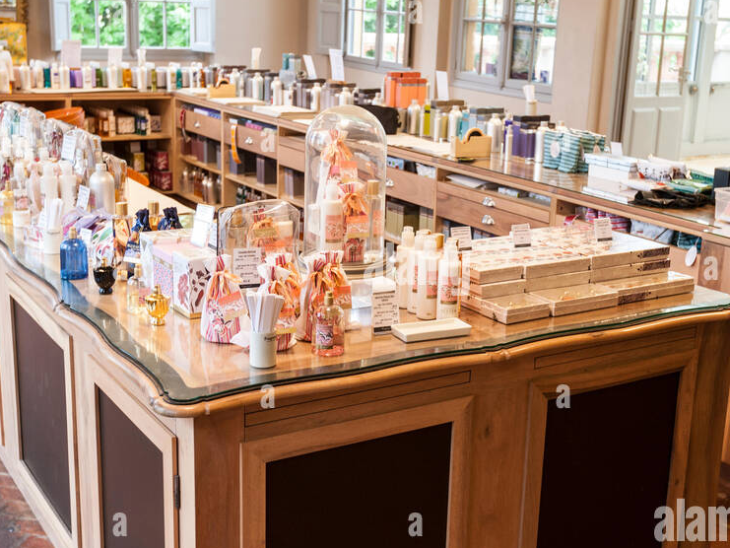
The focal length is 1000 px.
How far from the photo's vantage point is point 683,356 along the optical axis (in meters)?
3.25

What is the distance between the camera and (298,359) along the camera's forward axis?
265 cm

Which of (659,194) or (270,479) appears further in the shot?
(659,194)

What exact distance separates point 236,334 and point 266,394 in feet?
1.16

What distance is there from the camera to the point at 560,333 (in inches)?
116

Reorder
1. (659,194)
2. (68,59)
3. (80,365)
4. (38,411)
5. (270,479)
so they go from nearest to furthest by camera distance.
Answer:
(270,479) < (80,365) < (38,411) < (659,194) < (68,59)

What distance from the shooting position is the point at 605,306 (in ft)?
10.4

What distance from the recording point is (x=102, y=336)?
2832 millimetres

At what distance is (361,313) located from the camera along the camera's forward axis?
2885 millimetres

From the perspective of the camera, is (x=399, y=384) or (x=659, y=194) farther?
(x=659, y=194)

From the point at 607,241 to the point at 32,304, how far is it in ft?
6.71

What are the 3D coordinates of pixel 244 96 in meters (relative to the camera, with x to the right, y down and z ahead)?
(-1.11, -1.65, 9.48)

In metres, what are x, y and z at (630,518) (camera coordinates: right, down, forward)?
(0.89, 0.82, 3.29)

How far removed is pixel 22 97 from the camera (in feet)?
29.3

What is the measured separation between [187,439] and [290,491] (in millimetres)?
314

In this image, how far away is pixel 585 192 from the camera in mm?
5180

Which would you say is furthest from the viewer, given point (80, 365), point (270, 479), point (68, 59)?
point (68, 59)

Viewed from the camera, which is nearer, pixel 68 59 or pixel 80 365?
pixel 80 365

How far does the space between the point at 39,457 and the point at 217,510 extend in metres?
1.64

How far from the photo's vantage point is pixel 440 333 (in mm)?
2812

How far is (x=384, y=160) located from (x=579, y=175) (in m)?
1.74

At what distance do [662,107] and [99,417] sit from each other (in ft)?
25.0

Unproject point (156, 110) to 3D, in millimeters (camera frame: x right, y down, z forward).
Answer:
(-2031, -1586, 9998)
